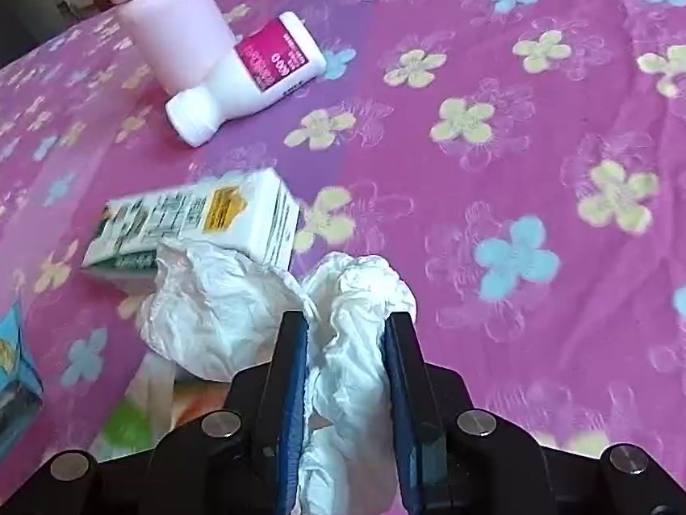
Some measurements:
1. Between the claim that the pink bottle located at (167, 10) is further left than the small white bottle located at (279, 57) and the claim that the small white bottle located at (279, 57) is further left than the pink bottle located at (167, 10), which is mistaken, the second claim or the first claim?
the second claim
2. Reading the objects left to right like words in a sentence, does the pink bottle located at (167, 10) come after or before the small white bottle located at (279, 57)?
before
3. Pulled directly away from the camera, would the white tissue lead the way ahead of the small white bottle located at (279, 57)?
no
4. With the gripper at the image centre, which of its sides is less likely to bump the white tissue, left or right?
right
